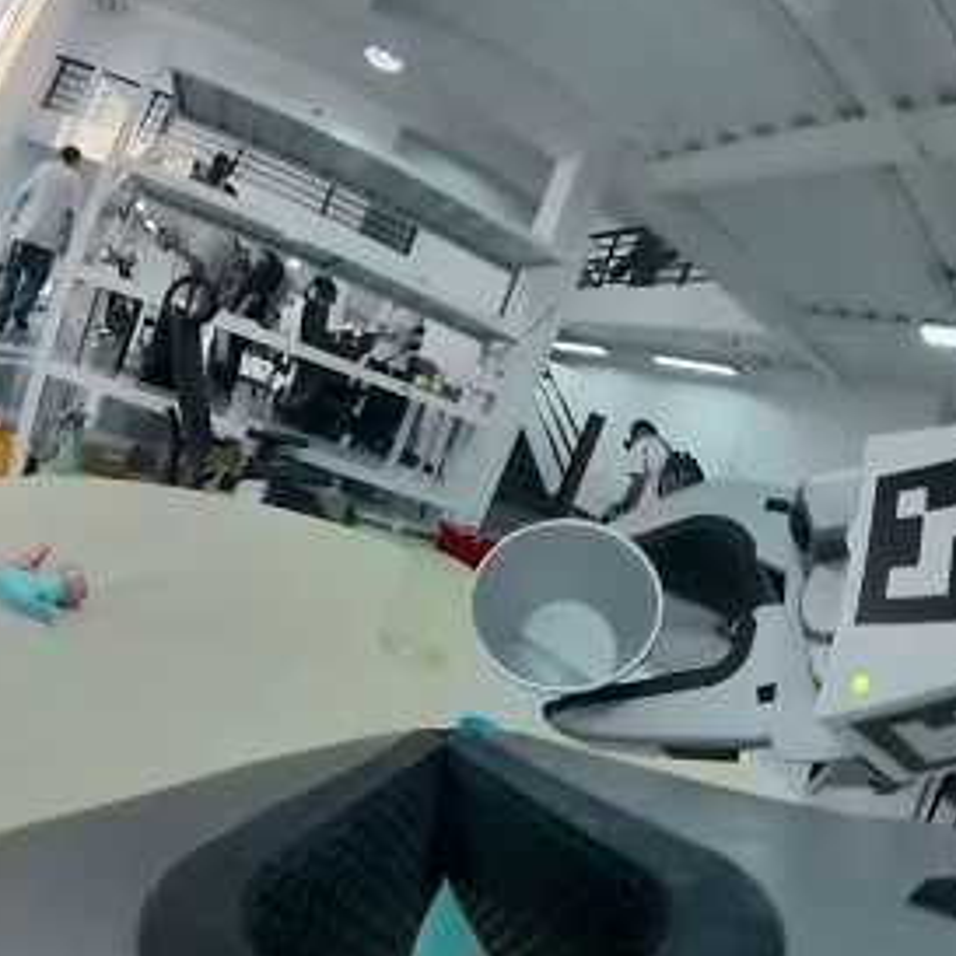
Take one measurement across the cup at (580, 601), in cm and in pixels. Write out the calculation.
Physical size ~ 7.9 cm
Opposite edges: (474, 628), (661, 582)
Size in the image = sqrt((661 - 474)**2 + (628 - 582)**2) = 193 px
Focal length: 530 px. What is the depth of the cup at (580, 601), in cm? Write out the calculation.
Depth = focal length * physical size / size in the image = 530 * 7.9 / 193 = 21.7 cm
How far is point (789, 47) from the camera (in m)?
1.506
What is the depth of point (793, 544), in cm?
17.4
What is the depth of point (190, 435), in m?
1.437
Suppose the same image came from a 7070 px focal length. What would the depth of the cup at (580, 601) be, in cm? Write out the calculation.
Depth = focal length * physical size / size in the image = 7070 * 7.9 / 193 = 289.4 cm
